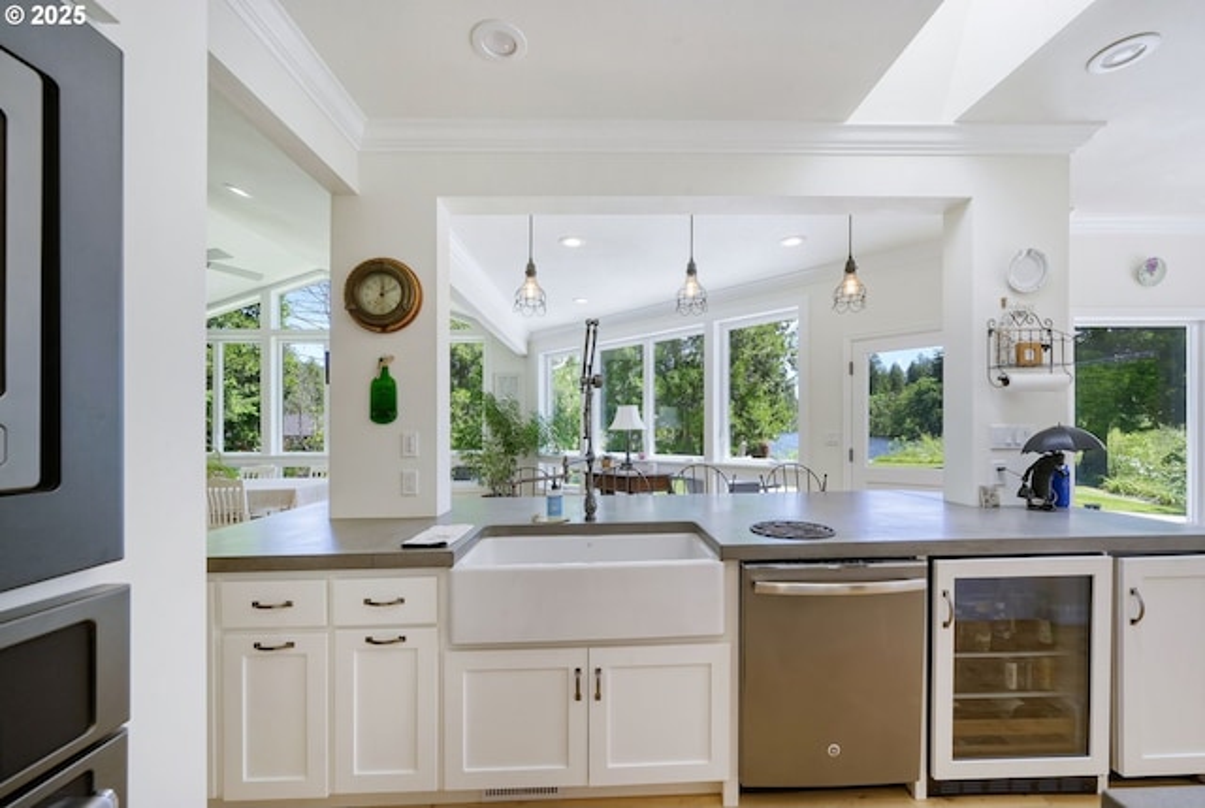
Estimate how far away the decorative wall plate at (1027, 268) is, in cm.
237.3
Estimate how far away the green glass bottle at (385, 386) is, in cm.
224.8
